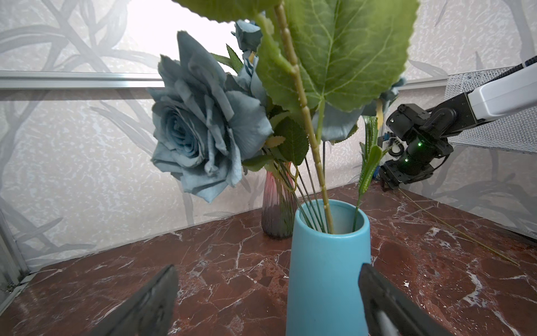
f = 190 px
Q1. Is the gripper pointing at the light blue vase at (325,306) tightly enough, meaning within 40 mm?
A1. no

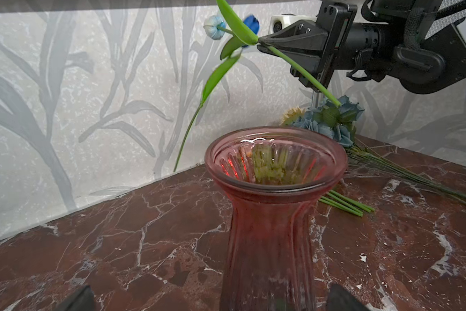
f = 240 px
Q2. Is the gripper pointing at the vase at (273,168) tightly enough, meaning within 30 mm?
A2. no

